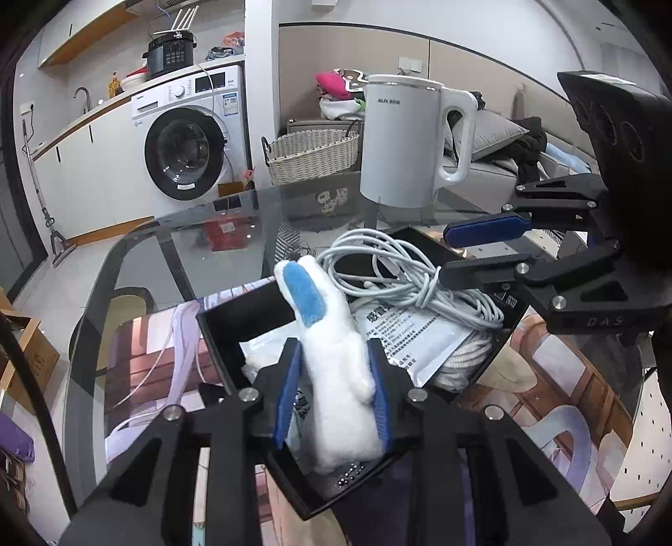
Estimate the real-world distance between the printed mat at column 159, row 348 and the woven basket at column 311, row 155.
About 91.5 cm
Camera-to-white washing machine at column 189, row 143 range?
About 106.5 cm
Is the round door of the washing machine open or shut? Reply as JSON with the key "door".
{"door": "shut"}
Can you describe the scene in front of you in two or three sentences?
A glass table holds a black tray containing a white plush item with a blue patch, a coiled pale cable and a printed packet, with a tall white mug-shaped container behind it. Black gripper jaws reach in from the bottom, and another black gripper is visible on the right. In the background are a kitchen counter, an appliance with a round dark door, a woven basket and a beige sofa.
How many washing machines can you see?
You can see one washing machine.
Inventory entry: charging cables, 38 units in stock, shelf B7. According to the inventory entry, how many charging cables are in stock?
38 units
